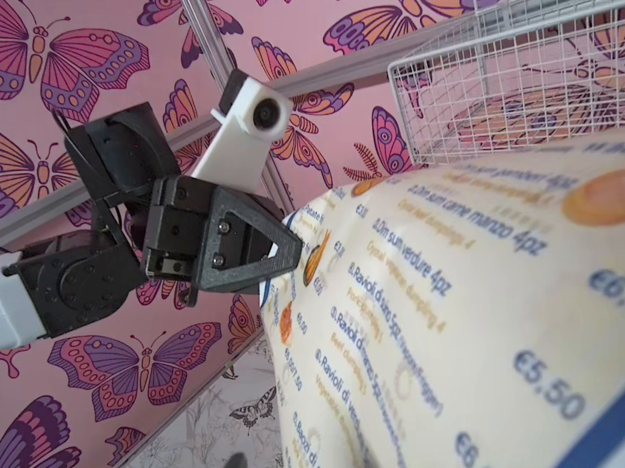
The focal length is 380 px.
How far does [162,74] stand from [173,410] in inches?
23.92

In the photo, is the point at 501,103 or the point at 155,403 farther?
the point at 155,403

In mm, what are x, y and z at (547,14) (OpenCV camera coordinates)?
(209, -180, 337)

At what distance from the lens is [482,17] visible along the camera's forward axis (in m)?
0.372

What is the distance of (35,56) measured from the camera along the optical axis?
0.611m

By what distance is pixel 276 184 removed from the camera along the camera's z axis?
862 mm

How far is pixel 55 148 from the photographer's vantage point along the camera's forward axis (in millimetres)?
632

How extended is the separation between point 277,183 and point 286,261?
651 mm

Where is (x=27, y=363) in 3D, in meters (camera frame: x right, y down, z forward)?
(-0.450, 0.194, 0.623)

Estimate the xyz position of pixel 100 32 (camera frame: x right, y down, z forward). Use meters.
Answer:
(-0.341, -0.302, 0.660)

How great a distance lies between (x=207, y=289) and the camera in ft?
0.844

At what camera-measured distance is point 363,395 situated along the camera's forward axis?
0.110 meters

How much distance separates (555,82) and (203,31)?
0.605m

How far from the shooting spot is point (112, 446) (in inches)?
28.07

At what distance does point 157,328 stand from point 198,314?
0.084 metres

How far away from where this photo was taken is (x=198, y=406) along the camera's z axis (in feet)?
2.267

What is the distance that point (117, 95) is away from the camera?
0.681m

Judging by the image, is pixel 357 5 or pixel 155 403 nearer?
pixel 357 5

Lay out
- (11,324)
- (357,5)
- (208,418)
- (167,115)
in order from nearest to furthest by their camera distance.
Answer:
1. (11,324)
2. (357,5)
3. (208,418)
4. (167,115)

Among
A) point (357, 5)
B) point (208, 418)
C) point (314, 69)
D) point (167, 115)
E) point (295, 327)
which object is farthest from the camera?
point (167, 115)

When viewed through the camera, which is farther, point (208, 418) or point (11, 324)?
point (208, 418)

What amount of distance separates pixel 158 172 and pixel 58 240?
101 millimetres
